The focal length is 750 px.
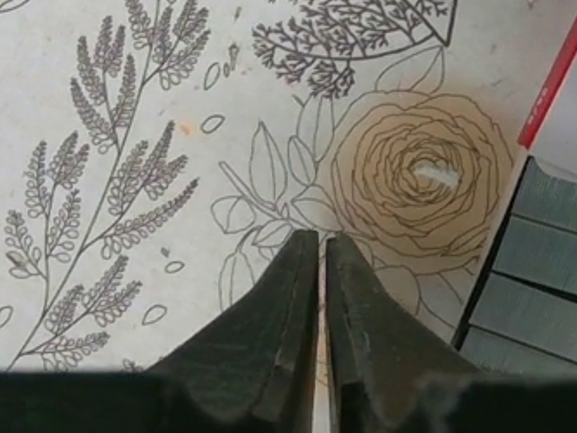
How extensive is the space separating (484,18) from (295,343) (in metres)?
0.087

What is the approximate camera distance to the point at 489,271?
153 millimetres

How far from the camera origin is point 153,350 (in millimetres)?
180

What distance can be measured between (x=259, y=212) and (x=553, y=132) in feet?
0.211

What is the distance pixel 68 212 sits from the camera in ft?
0.564

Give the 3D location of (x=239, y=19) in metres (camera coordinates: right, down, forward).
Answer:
(-0.010, -0.041, 0.154)

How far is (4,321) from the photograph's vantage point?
0.183 metres

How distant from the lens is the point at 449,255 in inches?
6.41

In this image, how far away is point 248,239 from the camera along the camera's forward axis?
168 millimetres

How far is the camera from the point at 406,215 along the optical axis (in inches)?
6.35

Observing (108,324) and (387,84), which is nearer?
(387,84)

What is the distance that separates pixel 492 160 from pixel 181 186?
0.068 metres

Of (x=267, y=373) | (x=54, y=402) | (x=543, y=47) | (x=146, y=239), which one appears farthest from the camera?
(x=146, y=239)

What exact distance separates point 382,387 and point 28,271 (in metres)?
0.124

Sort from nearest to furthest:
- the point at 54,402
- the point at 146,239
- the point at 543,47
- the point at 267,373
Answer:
the point at 54,402 < the point at 267,373 < the point at 543,47 < the point at 146,239

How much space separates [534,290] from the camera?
0.153 m

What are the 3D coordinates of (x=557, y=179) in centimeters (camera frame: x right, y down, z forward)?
(5.3, -0.7, 14.4)

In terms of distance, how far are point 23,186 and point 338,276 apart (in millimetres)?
89

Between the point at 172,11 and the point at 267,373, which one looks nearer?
the point at 267,373

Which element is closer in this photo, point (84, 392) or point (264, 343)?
point (84, 392)

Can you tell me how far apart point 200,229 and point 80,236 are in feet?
0.092

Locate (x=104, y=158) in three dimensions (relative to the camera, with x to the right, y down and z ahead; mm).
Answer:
(-40, -13, 167)

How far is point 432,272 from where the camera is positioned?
165 mm
